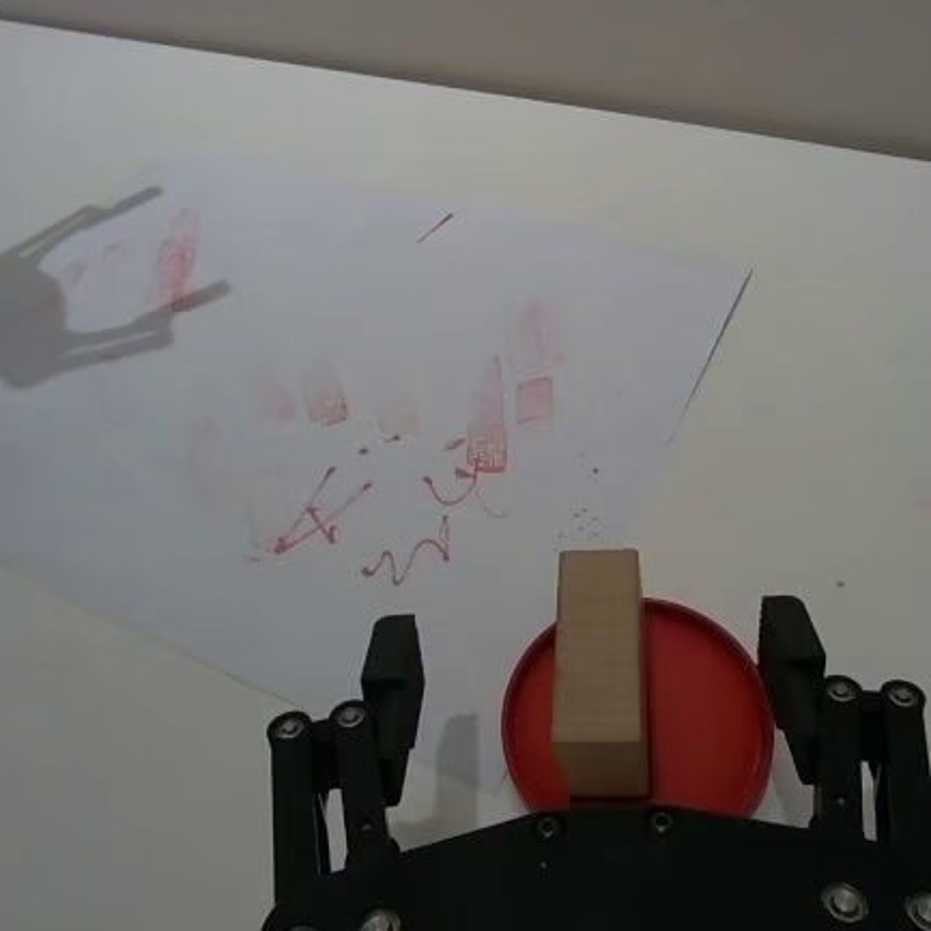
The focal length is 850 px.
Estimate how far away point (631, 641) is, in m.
0.180
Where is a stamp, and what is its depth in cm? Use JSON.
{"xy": [596, 661], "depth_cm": 17.7}
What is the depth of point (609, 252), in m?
0.345
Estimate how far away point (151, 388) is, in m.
0.307
